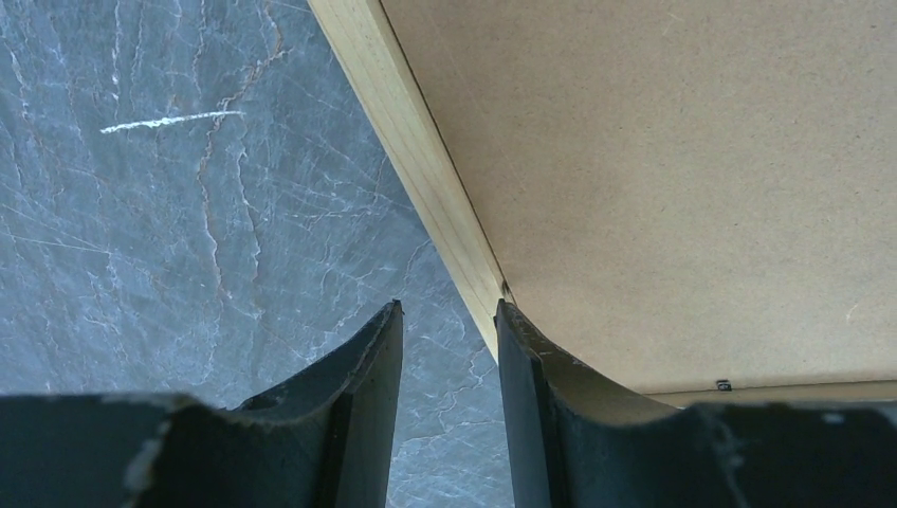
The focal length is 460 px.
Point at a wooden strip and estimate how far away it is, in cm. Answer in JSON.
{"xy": [353, 20], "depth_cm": 11.9}
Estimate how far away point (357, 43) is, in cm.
12.1
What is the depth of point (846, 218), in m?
0.124
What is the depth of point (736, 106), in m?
0.114
